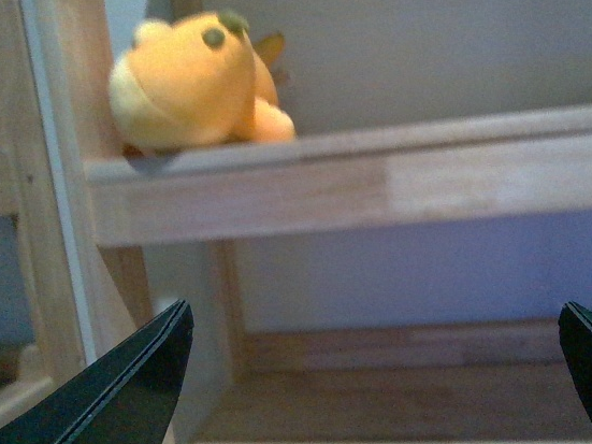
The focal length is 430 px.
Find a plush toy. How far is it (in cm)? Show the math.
Position in the image: (192, 85)
Endpoints: (192, 16), (204, 146)
Size in the image = sqrt((204 - 192)^2 + (146 - 16)^2) = 131 px
Physical size: about 10.4 cm
Depth = focal length * physical size / size in the image = 430 * 10.4 / 131 = 34.1 cm
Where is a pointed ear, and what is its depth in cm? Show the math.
Position in the image: (152, 29)
Endpoints: (134, 36), (167, 23)
Size in the image = sqrt((167 - 134)^2 + (36 - 23)^2) = 35 px
Physical size: about 2.8 cm
Depth = focal length * physical size / size in the image = 430 * 2.8 / 35 = 34.4 cm
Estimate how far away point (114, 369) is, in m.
0.075
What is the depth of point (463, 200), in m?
0.305
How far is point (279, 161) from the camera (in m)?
0.316
